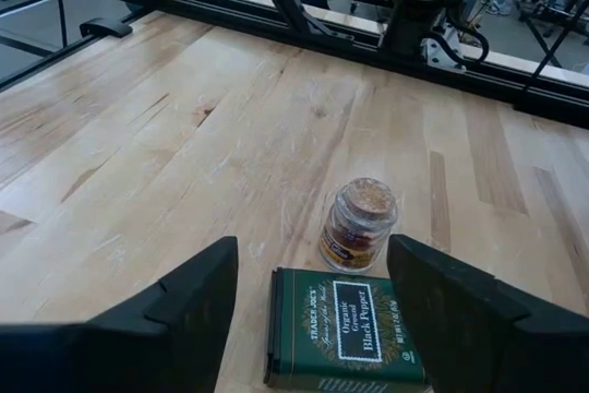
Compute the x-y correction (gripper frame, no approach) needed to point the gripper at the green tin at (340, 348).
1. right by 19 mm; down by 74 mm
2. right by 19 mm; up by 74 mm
1. right by 19 mm; down by 74 mm

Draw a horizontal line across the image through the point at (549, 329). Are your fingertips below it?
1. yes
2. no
2. no

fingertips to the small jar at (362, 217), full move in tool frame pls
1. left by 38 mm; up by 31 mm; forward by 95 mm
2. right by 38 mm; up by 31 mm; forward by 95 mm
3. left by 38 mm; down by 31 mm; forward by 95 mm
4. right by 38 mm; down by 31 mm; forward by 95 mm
4. right by 38 mm; down by 31 mm; forward by 95 mm

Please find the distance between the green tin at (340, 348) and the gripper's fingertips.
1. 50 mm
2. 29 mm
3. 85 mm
3. 85 mm

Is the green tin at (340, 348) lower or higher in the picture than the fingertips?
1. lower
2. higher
1. lower

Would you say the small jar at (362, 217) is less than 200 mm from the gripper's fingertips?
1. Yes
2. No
1. Yes

